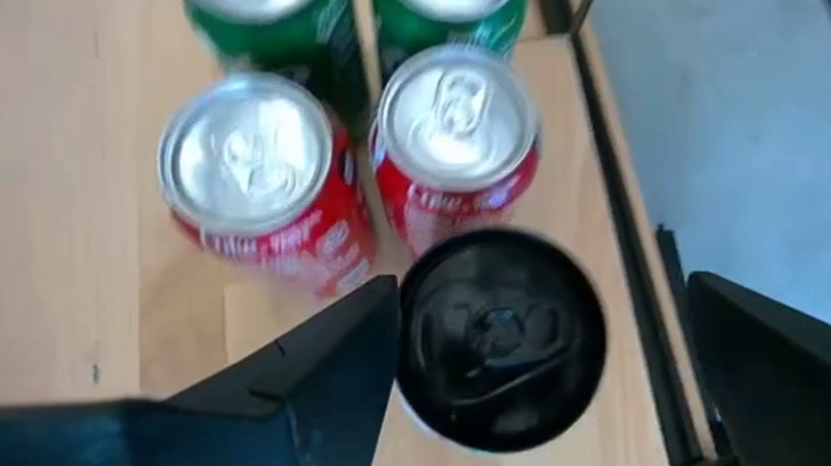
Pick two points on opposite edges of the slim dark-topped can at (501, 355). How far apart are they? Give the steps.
Physical span ~ 5.2 cm
Edges: (497, 452), (507, 231)
Span in the image = sqrt((507 - 497)**2 + (452 - 231)**2) = 221 px
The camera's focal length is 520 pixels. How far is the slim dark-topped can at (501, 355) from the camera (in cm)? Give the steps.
Depth = focal length * physical span / span in the image = 520 * 5.2 / 221 = 12.2 cm
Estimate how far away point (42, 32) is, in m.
0.36
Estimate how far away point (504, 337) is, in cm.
12.3
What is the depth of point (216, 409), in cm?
5.7
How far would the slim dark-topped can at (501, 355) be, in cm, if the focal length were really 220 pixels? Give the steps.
Depth = focal length * physical span / span in the image = 220 * 5.2 / 221 = 5.2 cm
